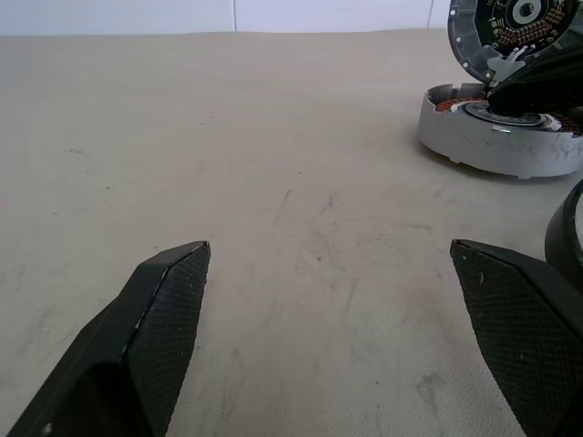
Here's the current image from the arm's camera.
The camera depth at the spot at (396, 142) is 23.5 centimeters.
From the lens, the spot at (291, 351) is about 10.7 centimeters away.
The spot at (86, 338) lies at roughly 6.1 centimeters from the camera.
Comparing the spot at (68, 322) and the spot at (212, 128), the smaller distance from the camera belongs to the spot at (68, 322).
